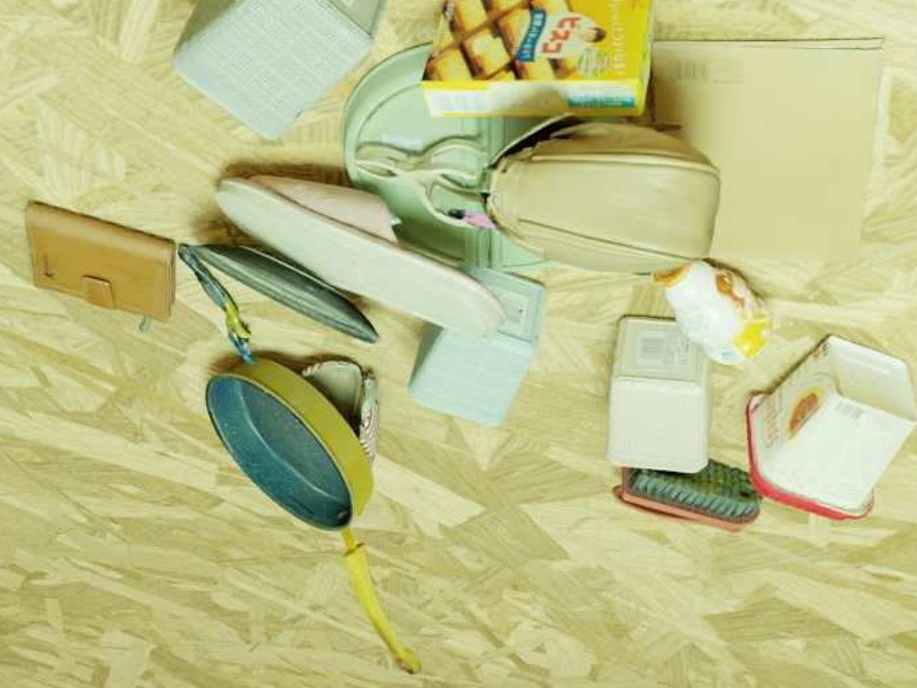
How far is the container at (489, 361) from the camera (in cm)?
104.6
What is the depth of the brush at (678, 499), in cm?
120.8
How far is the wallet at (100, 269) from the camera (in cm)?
111.3
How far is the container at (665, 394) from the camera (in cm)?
105.7
